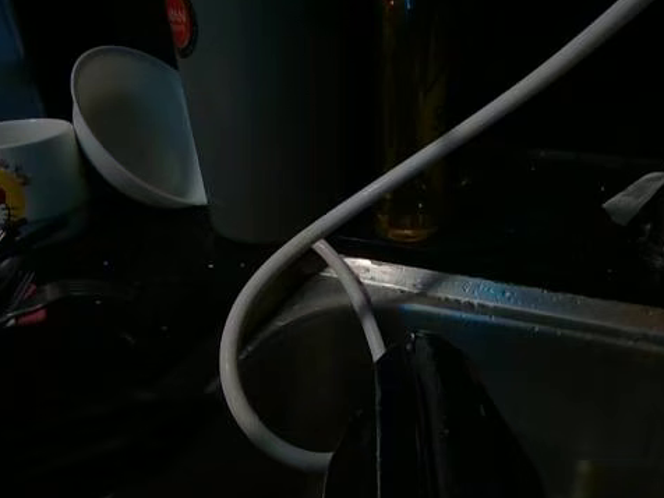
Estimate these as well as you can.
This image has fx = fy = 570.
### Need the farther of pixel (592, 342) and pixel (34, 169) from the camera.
Pixel (34, 169) is the farther one.

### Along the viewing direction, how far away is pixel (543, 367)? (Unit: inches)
That's 14.5 in.

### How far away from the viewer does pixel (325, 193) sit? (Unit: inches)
16.3 in, roughly.

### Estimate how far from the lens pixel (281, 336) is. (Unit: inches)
The camera is 15.1 in from pixel (281, 336).

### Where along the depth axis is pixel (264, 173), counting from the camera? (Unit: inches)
15.4 in, roughly.

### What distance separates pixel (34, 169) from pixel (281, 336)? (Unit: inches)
roughly 8.2 in

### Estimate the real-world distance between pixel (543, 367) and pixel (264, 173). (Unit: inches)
Straight line: 9.2 in.

